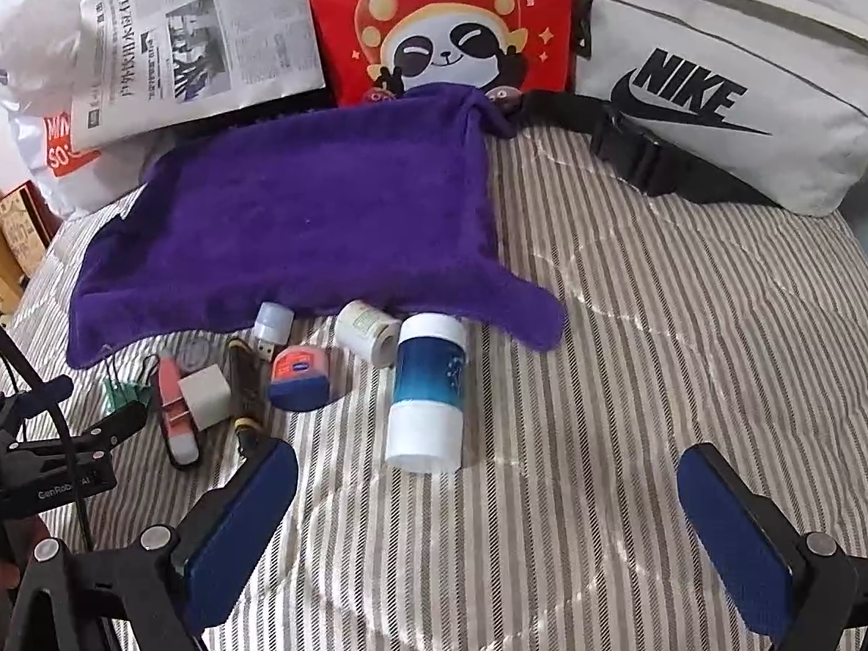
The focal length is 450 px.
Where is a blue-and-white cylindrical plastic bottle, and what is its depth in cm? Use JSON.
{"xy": [426, 419], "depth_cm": 19.9}
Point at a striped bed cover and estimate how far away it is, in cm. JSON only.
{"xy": [523, 608], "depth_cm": 17.3}
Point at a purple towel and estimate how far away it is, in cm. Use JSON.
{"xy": [320, 211], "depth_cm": 33.1}
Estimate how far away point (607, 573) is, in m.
0.179
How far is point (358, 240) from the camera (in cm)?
30.9
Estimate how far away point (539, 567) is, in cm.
18.4
